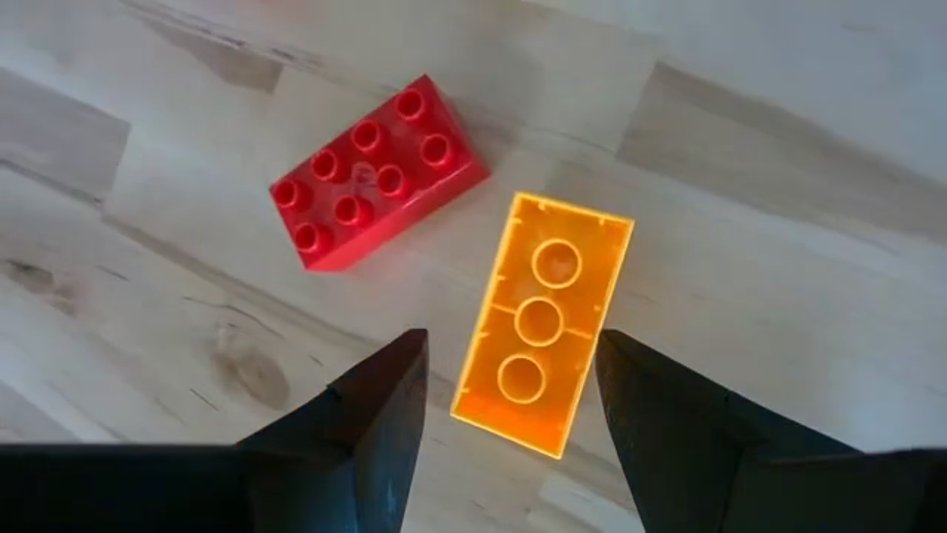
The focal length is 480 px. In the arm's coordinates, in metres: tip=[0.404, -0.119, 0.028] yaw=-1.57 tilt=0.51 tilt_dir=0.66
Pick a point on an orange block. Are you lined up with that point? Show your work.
Orange block: at (540, 326)
Spot straight below the gripper: (539, 346)
Error right in the image ≈ 0.000 m
Error up in the image ≈ 0.005 m
Image right, in the arm's axes = (cos(yaw), sin(yaw)) = (cos(-1.57), sin(-1.57)) = (0.001, -1.000)
Image up, in the arm's axes = (-sin(yaw), cos(yaw)) = (1.000, 0.001)
Move = error right * image right + error up * image up = 0.000 * (0.001, -1.000) + 0.005 * (1.000, 0.001) = (0.005, 0.000) m
Goal = tip + move = (0.404, -0.119) + (0.005, 0.000) = (0.409, -0.119) m
Length of the move = sqrt(0.005^2 + 0.000^2) = 0.005 m
Lined up (within 0.02 m)? 0.005 < 0.02, so yes
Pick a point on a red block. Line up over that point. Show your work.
Red block: at (378, 176)
Spot straight below the gripper: (539, 346)
Error right in the image ≈ -0.047 m
Error up in the image ≈ 0.048 m
Image right, in the arm's axes = (cos(yaw), sin(yaw)) = (cos(-1.57), sin(-1.57)) = (0.001, -1.000)
Image up, in the arm's axes = (-sin(yaw), cos(yaw)) = (1.000, 0.001)
Move = error right * image right + error up * image up = -0.047 * (0.001, -1.000) + 0.048 * (1.000, 0.001) = (0.048, 0.047) m
Goal = tip + move = (0.404, -0.119) + (0.048, 0.047) = (0.452, -0.072) m
Length of the move = sqrt(0.048^2 + 0.047^2) = 0.067 m
Already lined up (within 0.02 m)? 0.067 >= 0.02, so no
